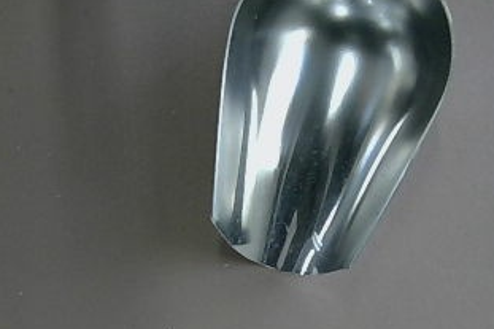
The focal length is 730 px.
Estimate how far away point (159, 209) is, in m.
0.351
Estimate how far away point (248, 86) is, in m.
0.322
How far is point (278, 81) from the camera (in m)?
0.327
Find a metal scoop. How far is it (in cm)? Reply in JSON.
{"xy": [331, 129], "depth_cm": 33.1}
